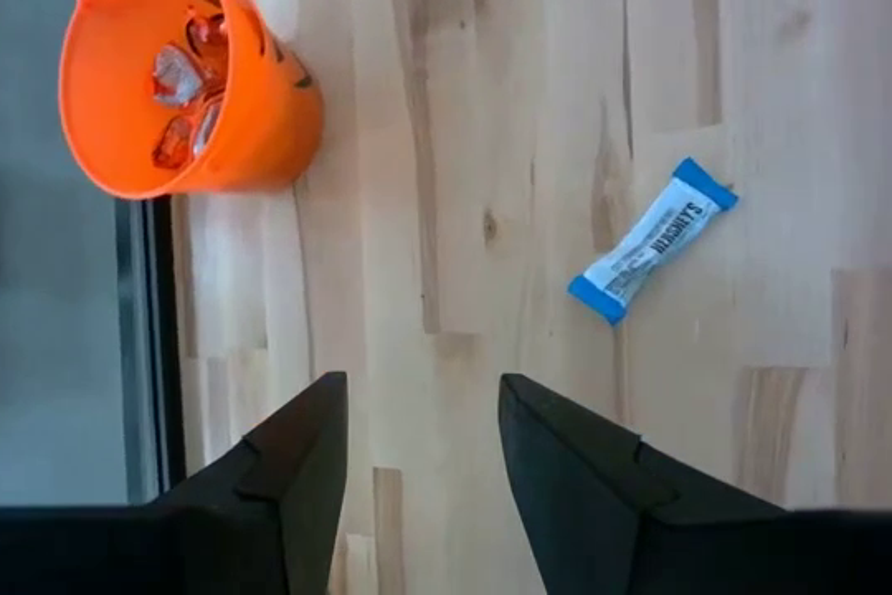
> Suppose a toy car drives from the orange bucket at x=187, y=91 straight to the photo's right side. Does it have to cross the middle of the photo?
Yes.
> Which direction, right or left, do you sweep the blue candy at x=651, y=242 to get it farther from the gripper, as the camera sees it?
Right.
